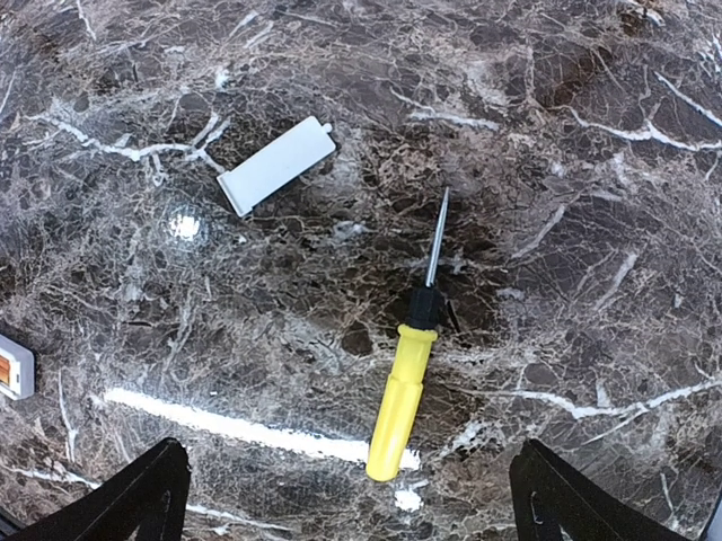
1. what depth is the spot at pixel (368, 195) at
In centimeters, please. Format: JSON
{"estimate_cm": 19.1}
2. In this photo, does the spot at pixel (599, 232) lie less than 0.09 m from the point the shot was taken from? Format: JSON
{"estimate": false}
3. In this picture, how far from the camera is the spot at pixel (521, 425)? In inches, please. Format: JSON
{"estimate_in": 7.2}
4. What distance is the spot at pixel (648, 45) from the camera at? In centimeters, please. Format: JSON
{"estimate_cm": 17.6}
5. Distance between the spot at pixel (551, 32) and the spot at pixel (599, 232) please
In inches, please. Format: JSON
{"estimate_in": 5.0}
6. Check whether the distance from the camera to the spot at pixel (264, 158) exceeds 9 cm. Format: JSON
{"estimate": true}
